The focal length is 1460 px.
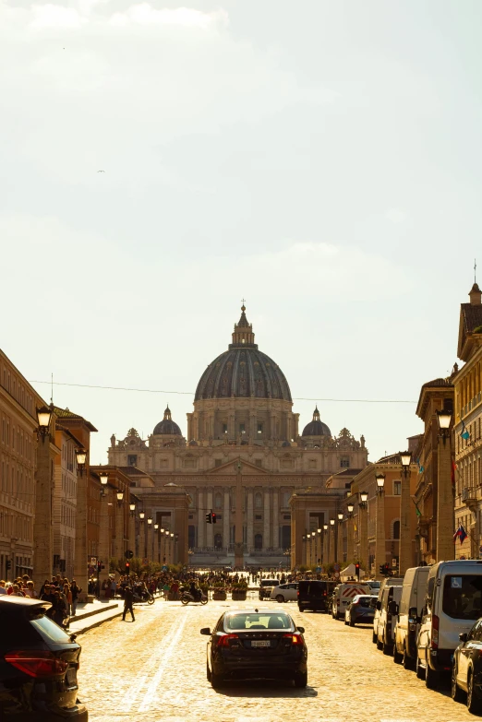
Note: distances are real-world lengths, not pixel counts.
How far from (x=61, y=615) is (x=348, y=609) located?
797 inches

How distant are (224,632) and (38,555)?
21250 millimetres

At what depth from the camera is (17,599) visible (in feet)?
47.2

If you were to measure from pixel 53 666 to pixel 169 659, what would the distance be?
55.9 feet

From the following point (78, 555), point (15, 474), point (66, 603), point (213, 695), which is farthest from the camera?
point (15, 474)

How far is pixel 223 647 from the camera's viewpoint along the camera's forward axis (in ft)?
76.8

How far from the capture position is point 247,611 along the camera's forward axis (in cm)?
2469

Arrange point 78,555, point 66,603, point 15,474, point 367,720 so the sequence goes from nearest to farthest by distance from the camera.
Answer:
point 367,720 < point 66,603 < point 78,555 < point 15,474

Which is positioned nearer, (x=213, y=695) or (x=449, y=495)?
(x=213, y=695)

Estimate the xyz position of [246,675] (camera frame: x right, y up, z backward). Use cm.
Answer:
(8, -508, -2355)

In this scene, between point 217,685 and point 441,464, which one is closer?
point 217,685

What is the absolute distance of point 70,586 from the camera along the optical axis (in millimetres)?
52125

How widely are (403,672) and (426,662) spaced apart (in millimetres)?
3045

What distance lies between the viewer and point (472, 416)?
221ft

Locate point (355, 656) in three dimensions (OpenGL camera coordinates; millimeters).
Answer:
(2537, -6521, -32219)

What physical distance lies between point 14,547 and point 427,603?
49.8m

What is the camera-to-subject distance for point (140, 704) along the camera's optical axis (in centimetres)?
2055

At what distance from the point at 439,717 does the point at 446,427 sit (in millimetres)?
19559

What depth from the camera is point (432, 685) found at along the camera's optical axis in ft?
77.7

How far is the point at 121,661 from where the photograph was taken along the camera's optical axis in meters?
29.7

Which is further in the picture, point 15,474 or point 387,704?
point 15,474

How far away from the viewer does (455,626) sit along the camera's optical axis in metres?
23.7

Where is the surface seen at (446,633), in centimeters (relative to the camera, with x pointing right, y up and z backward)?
(332, -441, -2358)
